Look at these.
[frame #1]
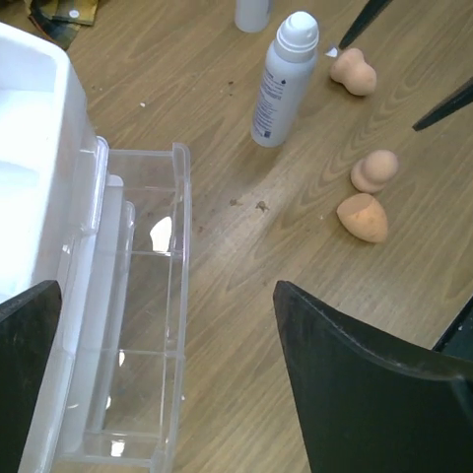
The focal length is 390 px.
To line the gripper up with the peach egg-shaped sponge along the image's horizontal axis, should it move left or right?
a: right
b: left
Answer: a
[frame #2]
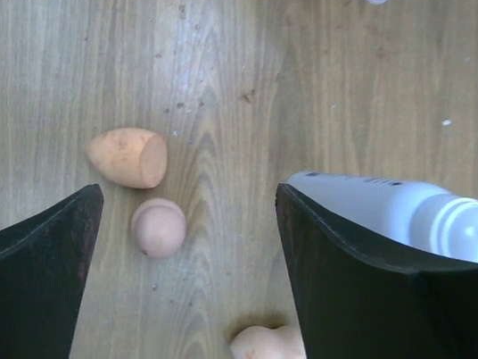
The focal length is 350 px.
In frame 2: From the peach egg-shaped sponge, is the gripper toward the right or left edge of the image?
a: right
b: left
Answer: a
